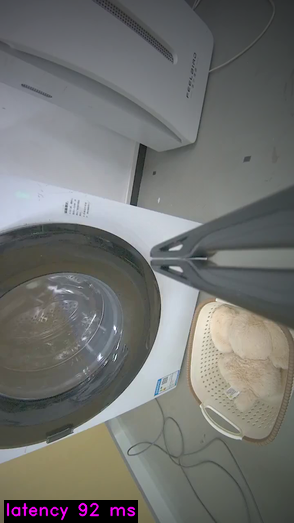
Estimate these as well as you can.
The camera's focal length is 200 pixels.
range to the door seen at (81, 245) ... 0.365 metres.
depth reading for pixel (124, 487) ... 0.857 metres.
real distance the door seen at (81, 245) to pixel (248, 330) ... 0.419 metres.
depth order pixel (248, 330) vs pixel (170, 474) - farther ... Pixel (170, 474).
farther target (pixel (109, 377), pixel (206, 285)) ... Pixel (109, 377).
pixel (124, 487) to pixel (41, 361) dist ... 0.888 metres.
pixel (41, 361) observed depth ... 0.460 metres.
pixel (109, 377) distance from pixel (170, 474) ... 0.700 metres.
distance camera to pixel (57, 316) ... 0.459 metres.
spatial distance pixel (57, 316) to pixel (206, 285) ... 0.458 metres.
